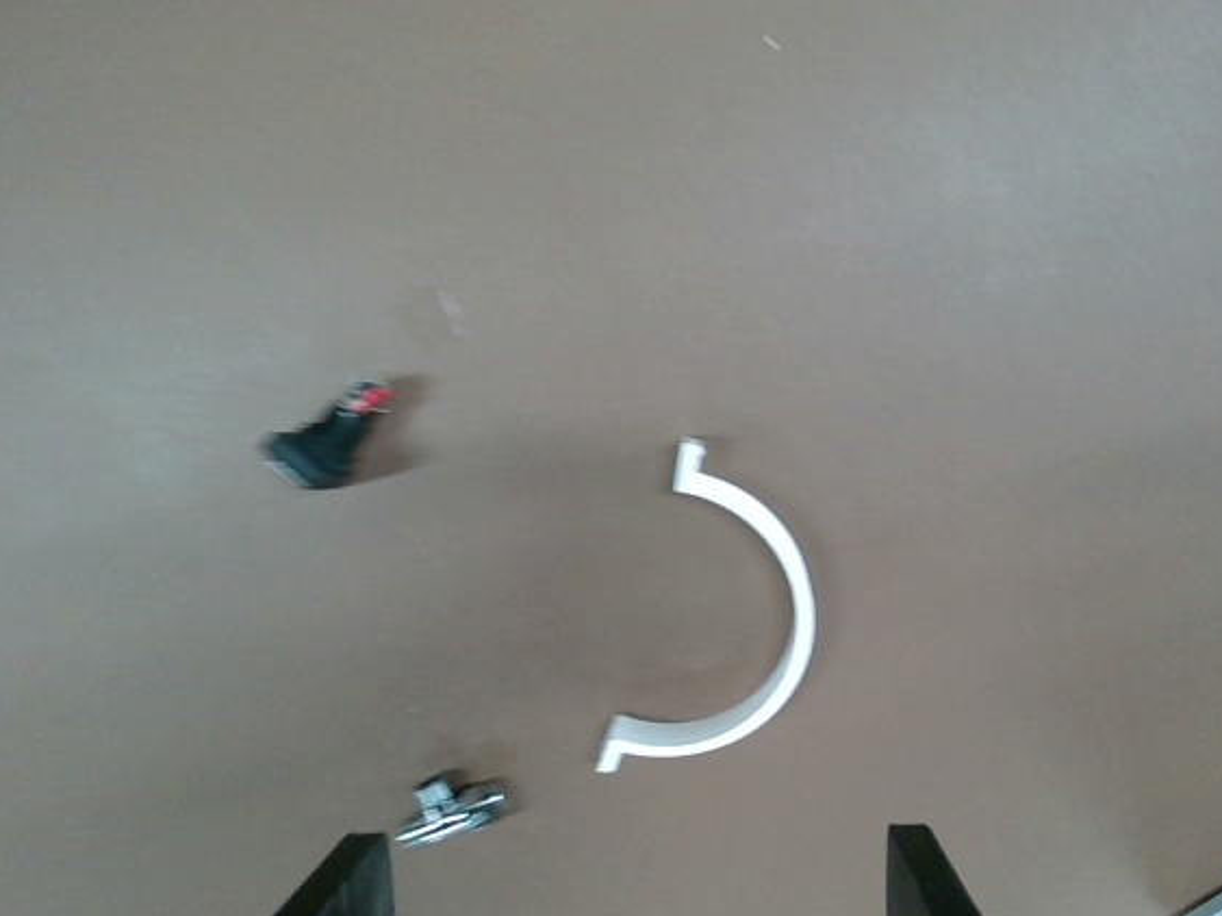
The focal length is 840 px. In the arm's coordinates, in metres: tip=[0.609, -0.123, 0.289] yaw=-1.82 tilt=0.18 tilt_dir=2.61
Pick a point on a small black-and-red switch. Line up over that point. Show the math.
Small black-and-red switch: at (331, 443)
Going straight down, the gripper lands at: (705, 501)
Error right in the image ≈ -0.187 m
Error up in the image ≈ 0.038 m
Image right, in the arm's axes = (cos(yaw), sin(yaw)) = (cos(-1.82), sin(-1.82)) = (-0.247, -0.969)
Image up, in the arm's axes = (-sin(yaw), cos(yaw)) = (0.969, -0.247)
Move = error right * image right + error up * image up = -0.187 * (-0.247, -0.969) + 0.038 * (0.969, -0.247) = (0.083, 0.172) m
New position = tip + move = (0.609, -0.123) + (0.083, 0.172) = (0.692, 0.049) m
Distance to move = sqrt(0.083^2 + 0.172^2) = 0.191 m
Lined up already (within 0.02 m)? 0.191 >= 0.02, so no
